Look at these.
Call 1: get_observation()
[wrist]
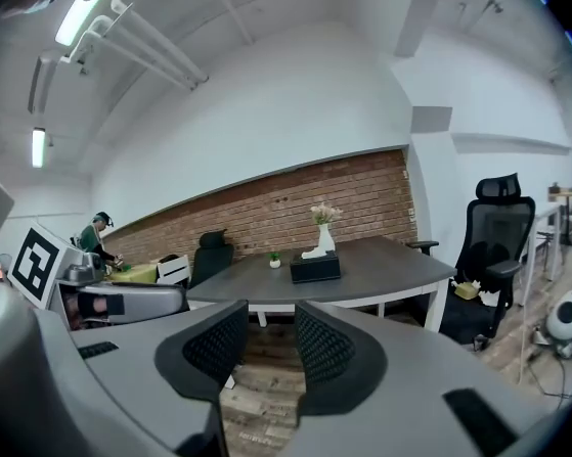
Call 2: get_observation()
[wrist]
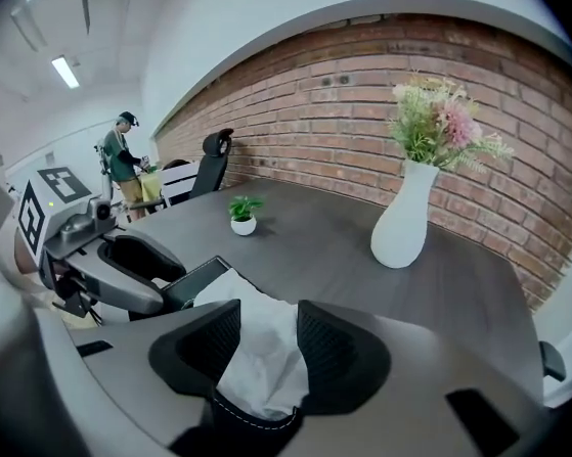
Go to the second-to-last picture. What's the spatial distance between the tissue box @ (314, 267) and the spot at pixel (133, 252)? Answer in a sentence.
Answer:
The Euclidean distance from the tissue box @ (314, 267) to the spot at pixel (133, 252) measures 9.4 ft.
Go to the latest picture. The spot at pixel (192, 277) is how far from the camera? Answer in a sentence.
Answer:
Relative to the camera, the spot at pixel (192, 277) sits at a depth of 0.5 ft.
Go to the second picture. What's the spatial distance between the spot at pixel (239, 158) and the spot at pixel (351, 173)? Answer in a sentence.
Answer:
The Euclidean distance from the spot at pixel (239, 158) to the spot at pixel (351, 173) measures 2.4 ft.
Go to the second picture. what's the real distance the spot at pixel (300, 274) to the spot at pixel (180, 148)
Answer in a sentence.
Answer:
The 3D distance between the spot at pixel (300, 274) and the spot at pixel (180, 148) comes to 7.3 ft.
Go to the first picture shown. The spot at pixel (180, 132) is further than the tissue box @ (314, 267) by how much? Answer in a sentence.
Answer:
The camera's distance to the spot at pixel (180, 132) is greater than its distance to the tissue box @ (314, 267) by 2.2 ft.
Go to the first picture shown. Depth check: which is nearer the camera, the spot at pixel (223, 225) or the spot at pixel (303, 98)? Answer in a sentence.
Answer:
Of the spot at pixel (223, 225) and the spot at pixel (303, 98), the shallower in depth is the spot at pixel (303, 98).
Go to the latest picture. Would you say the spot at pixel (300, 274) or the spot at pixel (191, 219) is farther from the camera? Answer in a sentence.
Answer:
Of the spot at pixel (300, 274) and the spot at pixel (191, 219), the one with the larger depth is the spot at pixel (191, 219).
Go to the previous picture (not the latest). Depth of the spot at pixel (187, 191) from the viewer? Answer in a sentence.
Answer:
The scene depth at the spot at pixel (187, 191) is 4.4 ft.
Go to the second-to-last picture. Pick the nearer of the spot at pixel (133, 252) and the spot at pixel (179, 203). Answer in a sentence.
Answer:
Of the spot at pixel (133, 252) and the spot at pixel (179, 203), the one in front from the camera's view is the spot at pixel (179, 203).
